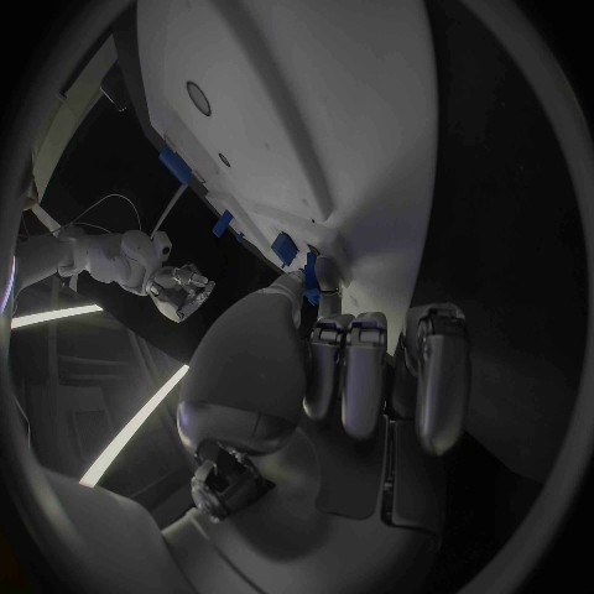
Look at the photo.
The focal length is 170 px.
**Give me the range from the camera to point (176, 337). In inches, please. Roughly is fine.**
36 inches

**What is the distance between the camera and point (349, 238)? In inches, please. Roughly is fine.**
4 inches

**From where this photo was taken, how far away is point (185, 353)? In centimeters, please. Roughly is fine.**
99 centimeters

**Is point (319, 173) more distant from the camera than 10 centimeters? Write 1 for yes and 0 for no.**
0

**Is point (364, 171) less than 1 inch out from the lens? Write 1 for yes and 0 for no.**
0

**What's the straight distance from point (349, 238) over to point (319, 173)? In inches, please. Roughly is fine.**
2 inches

